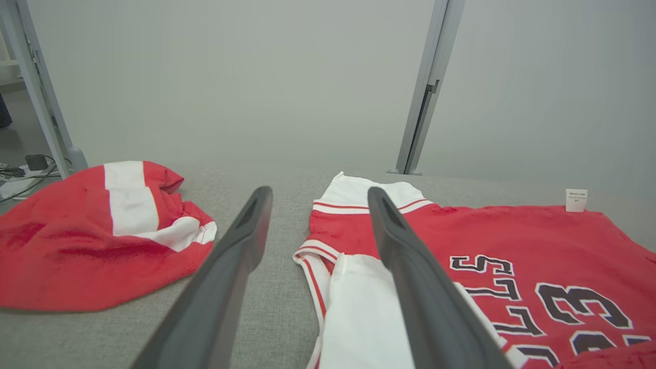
Input: What's the camera depth reading for the spot at pixel [228, 101] (cm)? Digits only.
Output: 66.6
Input: In the actual world, the spot at pixel [228, 101] is how far from the jersey at [512, 235] (cm)? Digits only.
Output: 67.3
Input: how far between the spot at pixel [259, 203] and the spot at pixel [53, 260]
In cm, please. Digits only.
Output: 22.3
Input: What is the Euclidean distance between the spot at pixel [593, 56] and the spot at pixel [388, 115] (cm)? Digits only.
Output: 54.1
Input: how far away is the spot at pixel [230, 68] from the spot at pixel [463, 224]
In cm, please. Digits only.
Output: 62.1
Input: what is distance of the spot at pixel [593, 56] to the camera
In cm, please. Digits only.
Output: 59.6
